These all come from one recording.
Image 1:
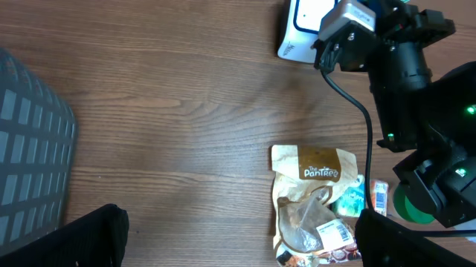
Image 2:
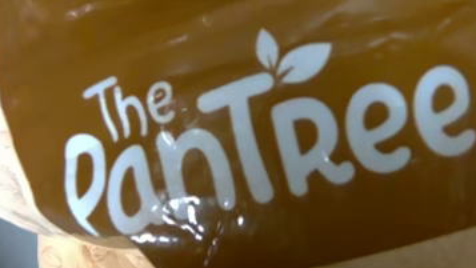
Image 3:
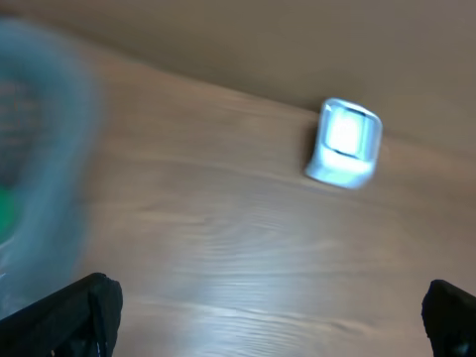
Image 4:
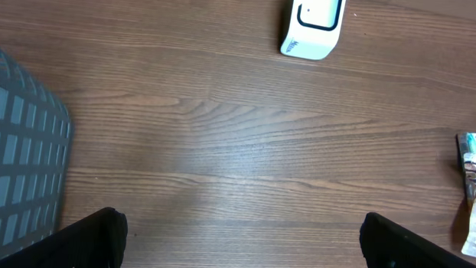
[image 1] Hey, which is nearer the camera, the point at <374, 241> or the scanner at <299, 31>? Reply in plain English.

That's the point at <374, 241>.

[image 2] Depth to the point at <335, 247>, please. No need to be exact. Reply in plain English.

7 cm from the camera.

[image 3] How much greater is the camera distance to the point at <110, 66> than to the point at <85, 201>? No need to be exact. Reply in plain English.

10 cm more distance.

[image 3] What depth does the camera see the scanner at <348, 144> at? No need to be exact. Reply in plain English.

About 52 cm from the camera.

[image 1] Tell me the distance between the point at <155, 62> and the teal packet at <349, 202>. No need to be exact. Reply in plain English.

It comes to 42 cm.

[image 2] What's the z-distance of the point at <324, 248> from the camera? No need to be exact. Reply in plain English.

It's about 7 cm away.

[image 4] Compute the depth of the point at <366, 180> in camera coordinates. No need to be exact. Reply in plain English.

The point at <366, 180> sits about 46 cm away.

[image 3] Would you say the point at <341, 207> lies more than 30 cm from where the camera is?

Yes.

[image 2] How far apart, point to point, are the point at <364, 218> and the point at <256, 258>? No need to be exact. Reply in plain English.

2 cm or so.

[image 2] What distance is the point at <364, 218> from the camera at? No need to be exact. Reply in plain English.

That's 6 cm.

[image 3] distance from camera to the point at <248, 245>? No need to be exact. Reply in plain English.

Maybe 49 cm.

